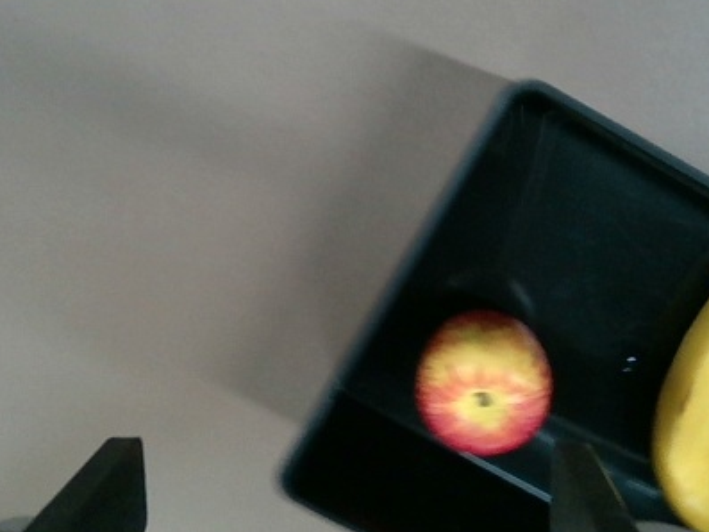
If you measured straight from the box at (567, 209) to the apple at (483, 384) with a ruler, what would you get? Roughly 11.1 cm in a straight line.
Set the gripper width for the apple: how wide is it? Best guess: 7.3 cm.
